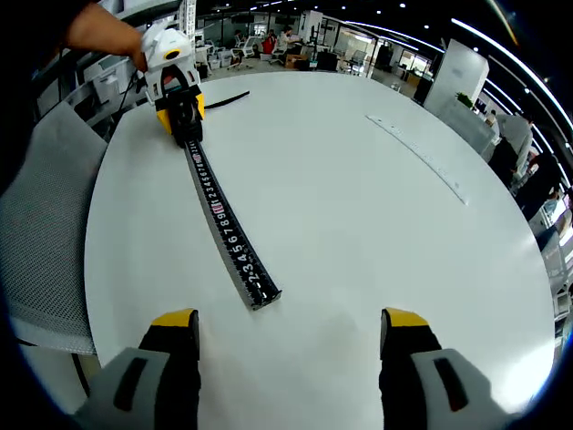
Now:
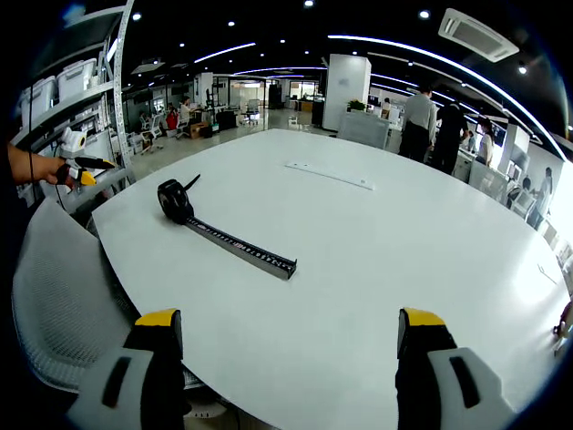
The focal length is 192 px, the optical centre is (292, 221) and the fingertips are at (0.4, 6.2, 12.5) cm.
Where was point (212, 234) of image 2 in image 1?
[199, 176]
